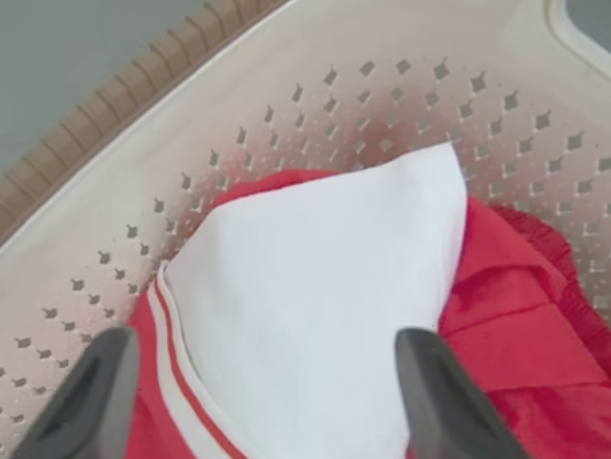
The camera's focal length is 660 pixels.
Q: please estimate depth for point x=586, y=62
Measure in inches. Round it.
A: 8
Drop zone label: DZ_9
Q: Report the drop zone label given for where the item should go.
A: Drop zone DZ_9
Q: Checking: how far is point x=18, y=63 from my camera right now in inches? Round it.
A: 15
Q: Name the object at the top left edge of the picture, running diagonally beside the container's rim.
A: It is a tan, ribbed strip that looks like a wrapped or segmented handle.
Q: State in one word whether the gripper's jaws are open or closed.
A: Open
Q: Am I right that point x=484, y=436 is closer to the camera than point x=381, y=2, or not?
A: yep
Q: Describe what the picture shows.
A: A gripper is positioned over a white perforated basket holding red and white fabric.
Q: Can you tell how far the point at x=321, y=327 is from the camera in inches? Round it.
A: 8
